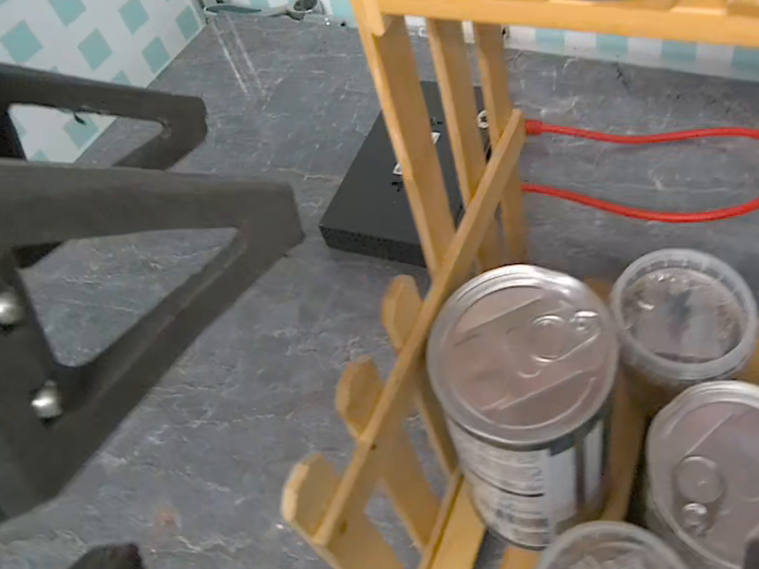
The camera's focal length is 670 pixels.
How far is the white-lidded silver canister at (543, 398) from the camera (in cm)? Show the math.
Physical span ~ 6.8 cm
Edge pixels: (451, 432), (616, 373)
Apparent span = sqrt((616 - 451)**2 + (432 - 373)**2) = 175 px
Depth = focal length * physical span / apparent span = 670 * 6.8 / 175 = 26.0 cm
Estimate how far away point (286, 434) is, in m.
0.418
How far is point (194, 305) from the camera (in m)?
0.159
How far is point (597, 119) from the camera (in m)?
0.548
